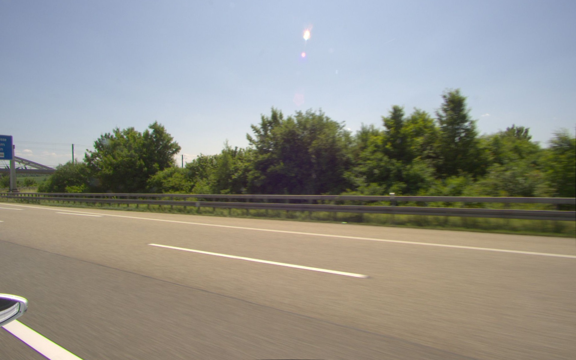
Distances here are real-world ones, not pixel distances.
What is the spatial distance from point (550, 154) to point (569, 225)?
859 cm

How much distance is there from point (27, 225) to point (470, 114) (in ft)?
75.1

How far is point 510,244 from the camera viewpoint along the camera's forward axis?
8.25 metres

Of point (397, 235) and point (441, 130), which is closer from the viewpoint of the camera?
point (397, 235)

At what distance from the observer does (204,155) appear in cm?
2712

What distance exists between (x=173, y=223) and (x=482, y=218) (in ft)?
41.6

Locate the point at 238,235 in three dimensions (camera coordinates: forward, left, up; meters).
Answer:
(9.66, 1.62, -1.59)

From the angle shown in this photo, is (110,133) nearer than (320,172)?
No

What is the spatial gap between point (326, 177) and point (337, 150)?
1709 mm

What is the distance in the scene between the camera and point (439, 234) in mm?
10122

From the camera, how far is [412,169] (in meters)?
16.3

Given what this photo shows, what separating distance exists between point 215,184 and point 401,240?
16739 mm

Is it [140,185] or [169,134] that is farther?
[169,134]

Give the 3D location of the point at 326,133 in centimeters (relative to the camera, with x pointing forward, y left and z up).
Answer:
(1729, -224, 295)

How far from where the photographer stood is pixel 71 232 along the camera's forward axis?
35.4ft

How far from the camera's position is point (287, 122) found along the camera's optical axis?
1915cm

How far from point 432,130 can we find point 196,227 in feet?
50.0

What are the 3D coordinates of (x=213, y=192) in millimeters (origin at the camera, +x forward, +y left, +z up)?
(22128, 5615, -507)

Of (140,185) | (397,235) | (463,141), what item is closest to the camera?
(397,235)

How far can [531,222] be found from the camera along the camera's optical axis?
407 inches

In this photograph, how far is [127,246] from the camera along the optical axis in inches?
316

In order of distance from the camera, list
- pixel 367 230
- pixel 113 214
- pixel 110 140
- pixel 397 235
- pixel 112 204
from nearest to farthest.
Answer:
pixel 397 235 < pixel 367 230 < pixel 113 214 < pixel 112 204 < pixel 110 140

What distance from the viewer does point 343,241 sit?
8.68m
